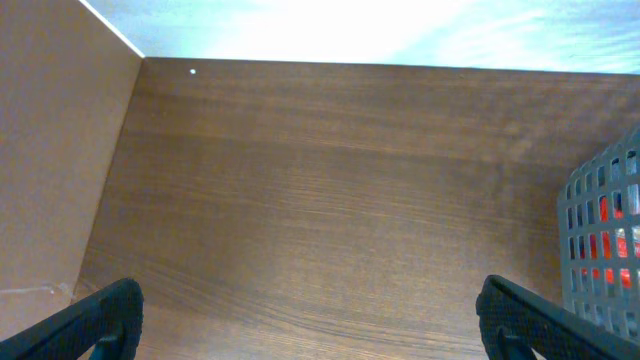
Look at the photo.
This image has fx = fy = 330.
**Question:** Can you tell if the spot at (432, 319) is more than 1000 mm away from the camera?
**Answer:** no

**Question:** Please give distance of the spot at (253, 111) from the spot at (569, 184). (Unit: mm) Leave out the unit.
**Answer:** 473

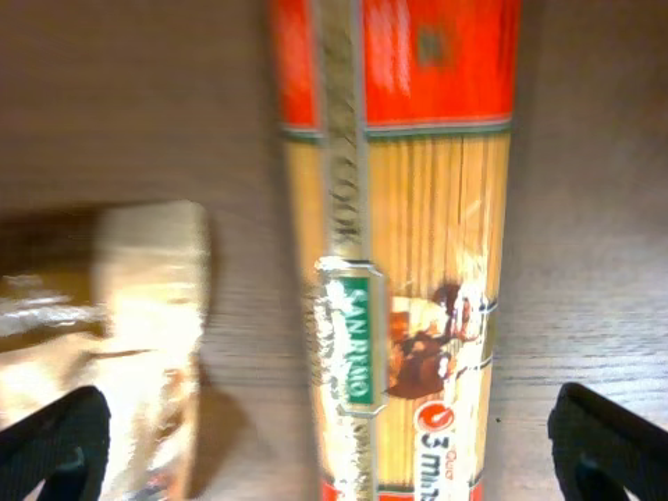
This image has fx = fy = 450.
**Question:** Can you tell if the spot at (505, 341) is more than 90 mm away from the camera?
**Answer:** yes

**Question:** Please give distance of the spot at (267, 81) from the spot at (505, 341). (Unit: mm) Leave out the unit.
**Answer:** 172

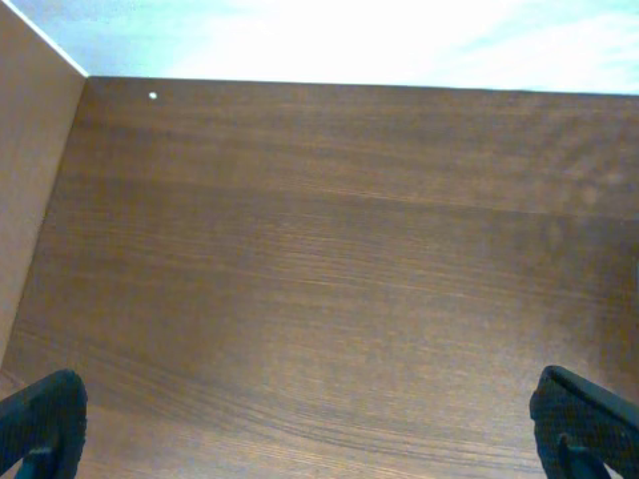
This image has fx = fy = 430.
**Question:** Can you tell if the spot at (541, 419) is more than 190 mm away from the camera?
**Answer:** no

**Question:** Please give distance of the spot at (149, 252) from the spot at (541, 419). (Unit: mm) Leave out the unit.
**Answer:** 510

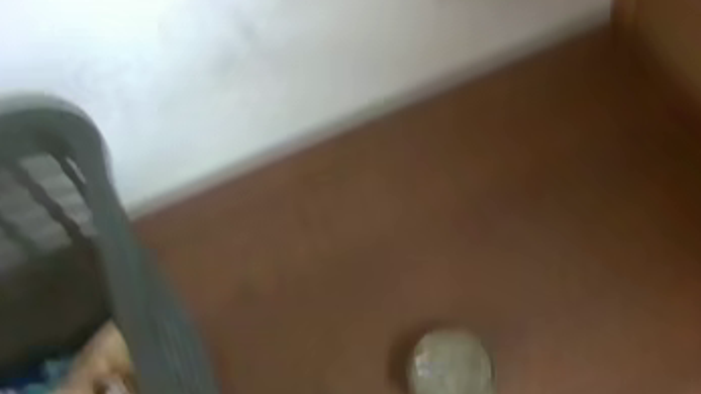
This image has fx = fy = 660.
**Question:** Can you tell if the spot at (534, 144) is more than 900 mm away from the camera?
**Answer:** no

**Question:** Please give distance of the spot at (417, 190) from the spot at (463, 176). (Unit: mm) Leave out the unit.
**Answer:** 51

